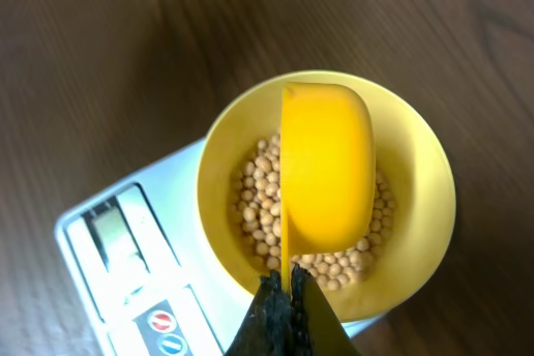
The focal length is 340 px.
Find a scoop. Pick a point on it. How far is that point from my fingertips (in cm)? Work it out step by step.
Where the fingertips would meet: pixel (277, 307), depth ≈ 9.5 cm
Scoop: pixel (328, 155), depth ≈ 10.2 cm
Ahead = object depth − fingertip depth = 10.2 − 9.5 = 0.7 cm
Right of the fingertips ≈ 1.5 cm
Down from the fingertips ≈ -4.4 cm
Straight-line distance = √(ahead² + right² + down²) = √(0.7² + 1.5² + (-4.4)²) = 4.7 cm
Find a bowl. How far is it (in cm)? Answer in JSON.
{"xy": [411, 159], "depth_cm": 17.1}
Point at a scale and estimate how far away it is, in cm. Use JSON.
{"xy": [165, 301], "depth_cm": 19.6}
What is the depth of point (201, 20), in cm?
28.2
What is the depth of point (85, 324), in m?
0.208
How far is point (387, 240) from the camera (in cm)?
18.2
